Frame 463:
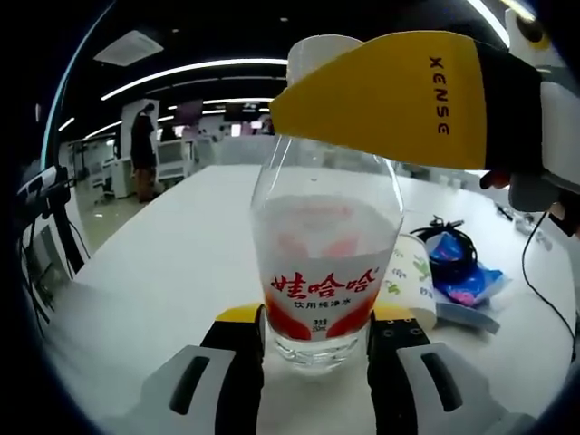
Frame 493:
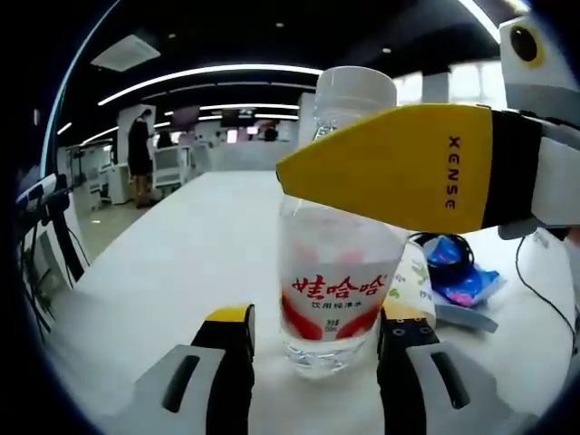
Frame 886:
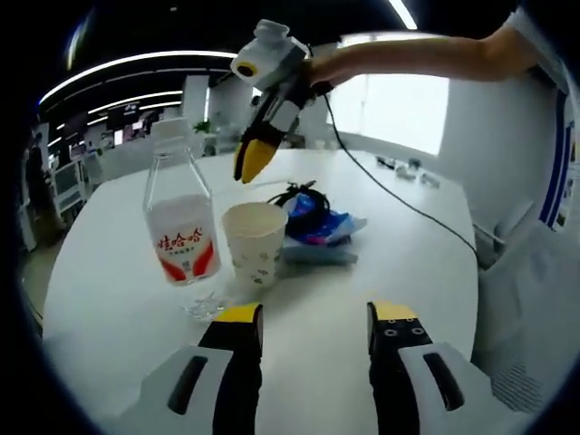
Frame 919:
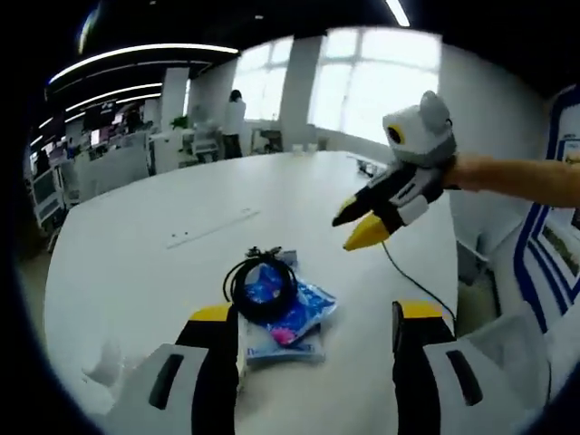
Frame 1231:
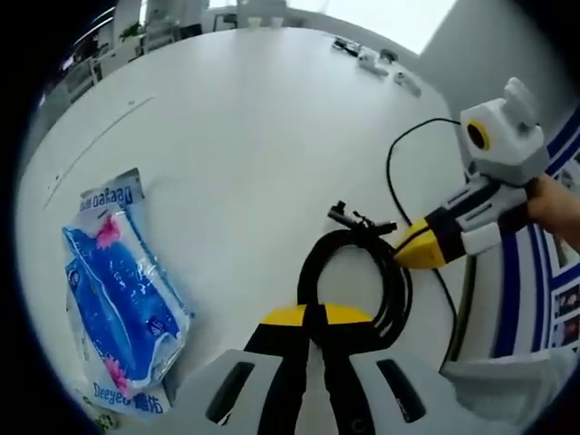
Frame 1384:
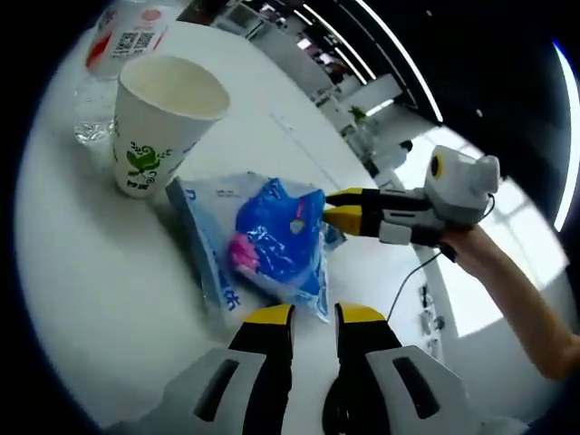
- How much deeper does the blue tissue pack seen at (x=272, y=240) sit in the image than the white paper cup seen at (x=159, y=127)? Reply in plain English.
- The depth offset of the blue tissue pack seen at (x=272, y=240) relative to the white paper cup seen at (x=159, y=127) is 0.107 m.
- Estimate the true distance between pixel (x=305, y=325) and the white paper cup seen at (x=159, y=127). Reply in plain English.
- Straight-line distance, pixel (x=305, y=325) to the white paper cup seen at (x=159, y=127): 0.197 m.
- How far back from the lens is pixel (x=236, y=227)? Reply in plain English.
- By my estimate, pixel (x=236, y=227) is 0.151 m from the camera.
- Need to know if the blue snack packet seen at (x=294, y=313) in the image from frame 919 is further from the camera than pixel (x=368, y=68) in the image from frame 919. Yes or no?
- No
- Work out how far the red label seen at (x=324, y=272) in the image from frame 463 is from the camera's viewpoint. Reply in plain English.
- The distance from the camera to the red label seen at (x=324, y=272) in the image from frame 463 comes out to 0.058 m.
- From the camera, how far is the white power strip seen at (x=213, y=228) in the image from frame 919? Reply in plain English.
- The white power strip seen at (x=213, y=228) in the image from frame 919 is at a depth of 0.432 m.
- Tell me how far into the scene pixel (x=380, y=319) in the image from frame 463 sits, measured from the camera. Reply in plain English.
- The depth of pixel (x=380, y=319) in the image from frame 463 is 0.081 m.
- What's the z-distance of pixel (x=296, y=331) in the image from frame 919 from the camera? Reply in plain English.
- The photo places pixel (x=296, y=331) in the image from frame 919 at a depth of 0.228 m.
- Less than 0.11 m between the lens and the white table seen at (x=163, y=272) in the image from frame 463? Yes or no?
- No
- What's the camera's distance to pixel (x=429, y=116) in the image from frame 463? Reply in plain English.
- Pixel (x=429, y=116) in the image from frame 463 lies at roughly 0.033 m from the camera.
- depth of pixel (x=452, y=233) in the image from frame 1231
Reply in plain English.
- The camera sees pixel (x=452, y=233) in the image from frame 1231 at a depth of 0.116 m.
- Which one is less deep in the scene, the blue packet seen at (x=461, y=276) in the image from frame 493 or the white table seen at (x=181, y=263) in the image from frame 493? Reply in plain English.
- Of the white table seen at (x=181, y=263) in the image from frame 493 and the blue packet seen at (x=461, y=276) in the image from frame 493, the one nearer the lens is the blue packet.
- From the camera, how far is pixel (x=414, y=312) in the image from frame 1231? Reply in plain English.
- The distance between the lens and pixel (x=414, y=312) in the image from frame 1231 is 0.157 m.
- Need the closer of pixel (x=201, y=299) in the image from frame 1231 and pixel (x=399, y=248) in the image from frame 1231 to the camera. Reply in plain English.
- When pixel (x=201, y=299) in the image from frame 1231 and pixel (x=399, y=248) in the image from frame 1231 are compared by distance to the camera, the closer is pixel (x=201, y=299) in the image from frame 1231.
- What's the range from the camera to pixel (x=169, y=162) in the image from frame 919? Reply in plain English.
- Looking through the camera, pixel (x=169, y=162) in the image from frame 919 is about 2.282 m away.
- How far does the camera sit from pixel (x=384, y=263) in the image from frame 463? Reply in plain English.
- The z-distance from the camera to pixel (x=384, y=263) in the image from frame 463 is 0.064 m.
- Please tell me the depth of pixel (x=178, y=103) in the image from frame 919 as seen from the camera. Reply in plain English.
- By my estimate, pixel (x=178, y=103) in the image from frame 919 is 3.502 m from the camera.
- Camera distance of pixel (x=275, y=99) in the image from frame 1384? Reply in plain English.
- Looking through the camera, pixel (x=275, y=99) in the image from frame 1384 is about 0.414 m away.
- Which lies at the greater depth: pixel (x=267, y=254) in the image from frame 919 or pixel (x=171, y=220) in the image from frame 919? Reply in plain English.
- Between pixel (x=267, y=254) in the image from frame 919 and pixel (x=171, y=220) in the image from frame 919, the object deeper in the scene is pixel (x=171, y=220) in the image from frame 919.
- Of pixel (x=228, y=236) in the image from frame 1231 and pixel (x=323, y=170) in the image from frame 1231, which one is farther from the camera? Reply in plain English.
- Between pixel (x=228, y=236) in the image from frame 1231 and pixel (x=323, y=170) in the image from frame 1231, the one that lies farther from the camera is pixel (x=323, y=170) in the image from frame 1231.
